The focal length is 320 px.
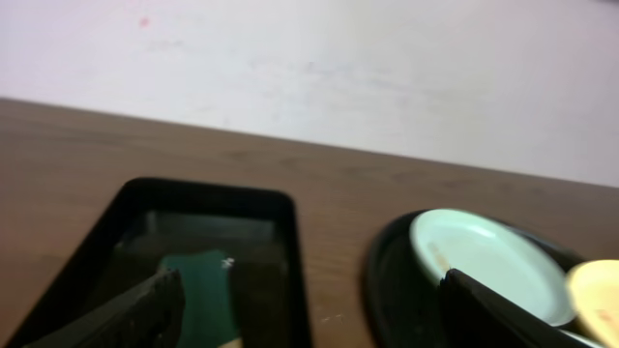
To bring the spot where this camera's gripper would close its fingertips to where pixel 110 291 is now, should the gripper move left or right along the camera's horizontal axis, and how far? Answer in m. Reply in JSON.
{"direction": "left", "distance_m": 0.171}

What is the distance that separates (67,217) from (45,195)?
0.168ft

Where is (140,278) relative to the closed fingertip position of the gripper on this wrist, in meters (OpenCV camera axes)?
(-0.154, 0.061, 0.187)

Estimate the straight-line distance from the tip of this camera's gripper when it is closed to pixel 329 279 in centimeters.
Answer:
24.9

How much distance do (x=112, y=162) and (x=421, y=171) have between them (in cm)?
52.6

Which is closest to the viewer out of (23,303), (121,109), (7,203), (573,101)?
(23,303)

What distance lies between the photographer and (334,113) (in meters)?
0.600

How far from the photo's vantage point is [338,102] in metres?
0.591

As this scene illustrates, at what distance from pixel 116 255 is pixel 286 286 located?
0.543ft

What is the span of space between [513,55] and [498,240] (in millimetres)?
368

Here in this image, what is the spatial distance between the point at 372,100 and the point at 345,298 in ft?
1.293

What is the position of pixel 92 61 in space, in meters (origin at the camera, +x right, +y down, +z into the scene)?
(-0.361, -0.186, 0.511)

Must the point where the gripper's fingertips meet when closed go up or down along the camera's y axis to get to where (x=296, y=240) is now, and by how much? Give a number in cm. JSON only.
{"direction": "down", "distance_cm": 3.4}

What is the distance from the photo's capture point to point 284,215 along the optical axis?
382 mm

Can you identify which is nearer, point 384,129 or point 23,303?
point 23,303

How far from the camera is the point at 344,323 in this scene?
28.9cm

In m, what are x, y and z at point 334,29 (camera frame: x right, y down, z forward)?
(0.037, -0.243, 0.526)

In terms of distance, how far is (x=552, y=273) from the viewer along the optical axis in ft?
1.251

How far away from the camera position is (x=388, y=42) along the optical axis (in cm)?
54.5

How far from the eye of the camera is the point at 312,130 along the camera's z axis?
24.13 inches

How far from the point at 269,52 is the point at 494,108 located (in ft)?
1.510

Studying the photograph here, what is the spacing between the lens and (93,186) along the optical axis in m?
0.382

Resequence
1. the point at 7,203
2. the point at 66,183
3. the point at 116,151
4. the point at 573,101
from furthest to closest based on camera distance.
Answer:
the point at 573,101, the point at 116,151, the point at 66,183, the point at 7,203

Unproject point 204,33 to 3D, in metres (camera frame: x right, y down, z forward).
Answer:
(-0.175, -0.230, 0.508)

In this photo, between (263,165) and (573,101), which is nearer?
(263,165)

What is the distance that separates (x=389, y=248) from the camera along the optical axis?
1.268 ft

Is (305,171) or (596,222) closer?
(305,171)
